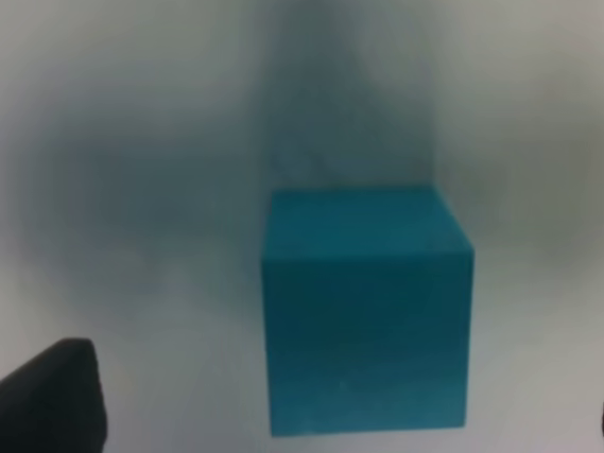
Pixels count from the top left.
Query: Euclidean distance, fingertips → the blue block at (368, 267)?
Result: 1.8cm
